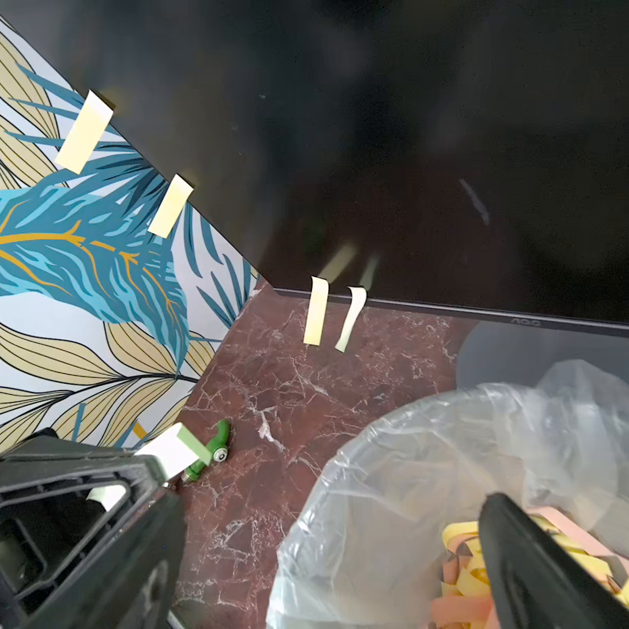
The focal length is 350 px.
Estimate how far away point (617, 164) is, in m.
0.17
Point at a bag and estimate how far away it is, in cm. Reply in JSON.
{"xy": [574, 444], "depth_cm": 17.3}
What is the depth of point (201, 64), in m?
0.21
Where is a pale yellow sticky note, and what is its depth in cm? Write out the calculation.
Position in the image: (91, 121)
Opposite edges: (68, 169), (102, 101)
Span in pixels = √((102 - 68)² + (169 - 101)²) = 76 px
Physical span ≈ 6.7 cm
Depth = focal length · physical span / span in pixels = 350 · 6.7 / 76 = 30.9 cm
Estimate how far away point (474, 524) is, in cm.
32.4
